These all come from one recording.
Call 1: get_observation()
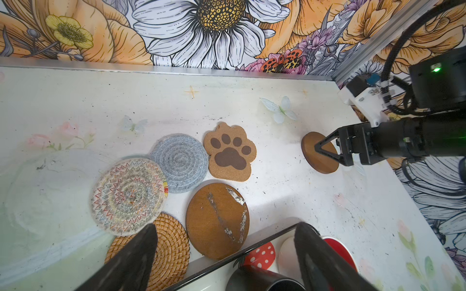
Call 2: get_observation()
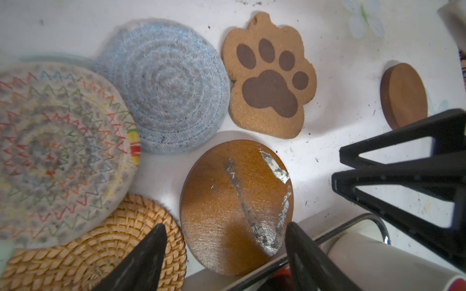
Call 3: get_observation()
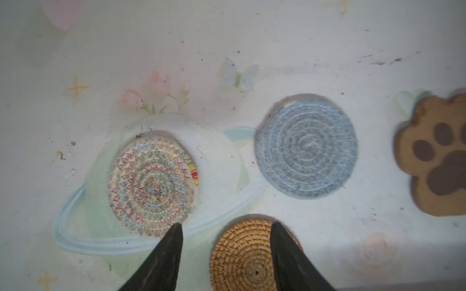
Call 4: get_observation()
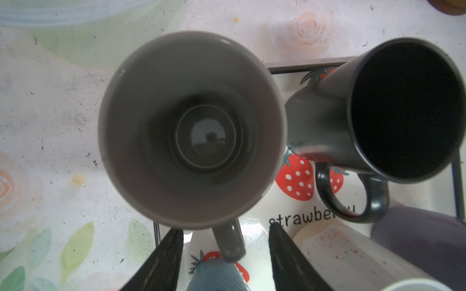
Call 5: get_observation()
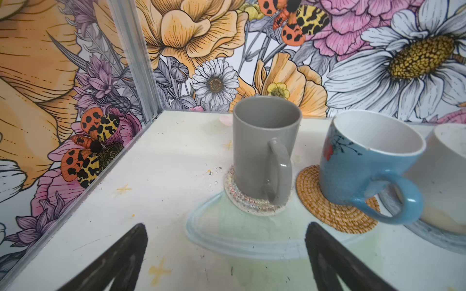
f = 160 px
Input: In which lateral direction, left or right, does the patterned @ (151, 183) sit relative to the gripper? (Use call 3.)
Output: left
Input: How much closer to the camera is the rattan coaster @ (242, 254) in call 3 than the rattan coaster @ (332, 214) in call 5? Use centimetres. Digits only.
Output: 3.8
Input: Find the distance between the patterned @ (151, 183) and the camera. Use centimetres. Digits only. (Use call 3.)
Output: 19.0
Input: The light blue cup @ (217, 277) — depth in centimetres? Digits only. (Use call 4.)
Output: 15.0
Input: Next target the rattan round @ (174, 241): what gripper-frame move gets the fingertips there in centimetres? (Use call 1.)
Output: left 7.8 / down 15.2 / forward 9.6
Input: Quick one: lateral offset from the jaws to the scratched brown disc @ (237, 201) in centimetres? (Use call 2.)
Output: right 1.0
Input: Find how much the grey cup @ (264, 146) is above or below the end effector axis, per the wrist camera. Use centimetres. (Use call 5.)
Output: up 0.4
